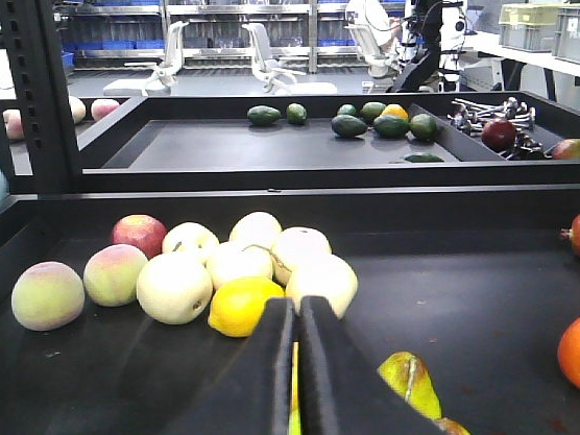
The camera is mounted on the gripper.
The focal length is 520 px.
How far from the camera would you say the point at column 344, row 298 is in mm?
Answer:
585 millimetres
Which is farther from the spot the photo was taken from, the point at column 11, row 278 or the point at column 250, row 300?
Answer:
the point at column 11, row 278
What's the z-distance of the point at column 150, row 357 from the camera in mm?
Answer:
565 millimetres
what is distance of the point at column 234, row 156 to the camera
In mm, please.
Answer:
1235 millimetres
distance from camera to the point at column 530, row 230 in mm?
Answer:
845 millimetres
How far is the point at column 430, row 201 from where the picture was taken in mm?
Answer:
826 millimetres
